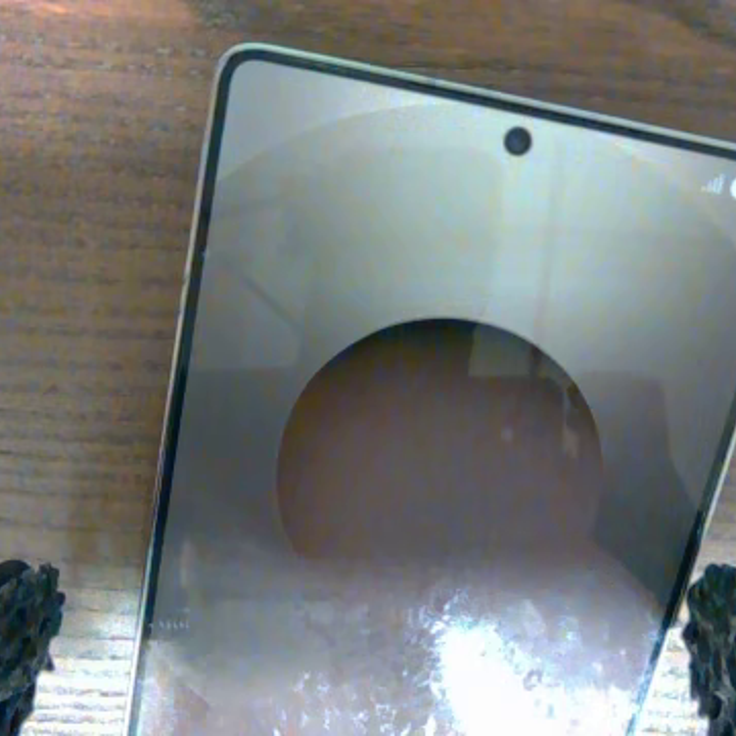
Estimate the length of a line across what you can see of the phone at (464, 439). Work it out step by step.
Physical size ≈ 8.6 cm
Opposite edges: (171, 384), (718, 488)
Size in the image = √((718 − 171)² + (488 − 384)²) = 557 px
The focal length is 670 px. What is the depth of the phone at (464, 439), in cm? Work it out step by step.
Distance from the camera = focal length × physical size ÷ size in the image = 670 × 8.6 ÷ 557 = 10.3 cm
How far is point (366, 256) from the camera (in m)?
0.094
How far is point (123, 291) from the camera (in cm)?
9.6
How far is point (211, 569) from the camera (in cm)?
10.4
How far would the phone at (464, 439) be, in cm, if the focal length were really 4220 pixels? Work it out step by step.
Distance from the camera = focal length × physical size ÷ size in the image = 4220 × 8.6 ÷ 557 = 65.2 cm
